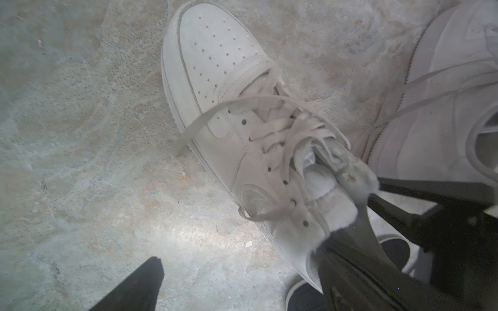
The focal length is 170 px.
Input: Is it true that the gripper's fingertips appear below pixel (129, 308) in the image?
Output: No.
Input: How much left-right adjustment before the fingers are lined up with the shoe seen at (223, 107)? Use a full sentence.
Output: The lateral shift required before the jaws line up with the shoe seen at (223, 107) is 1.4 cm left.
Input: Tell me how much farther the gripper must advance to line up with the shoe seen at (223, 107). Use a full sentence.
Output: The shoe seen at (223, 107) lies ahead of the gripper tips, along the gripper axis, by 7.6 cm.
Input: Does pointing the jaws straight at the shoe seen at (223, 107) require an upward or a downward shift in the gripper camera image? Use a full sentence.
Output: To point right at the shoe seen at (223, 107), the image-frame shift for the gripper is up.
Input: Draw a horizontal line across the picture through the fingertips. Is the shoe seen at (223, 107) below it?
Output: No.
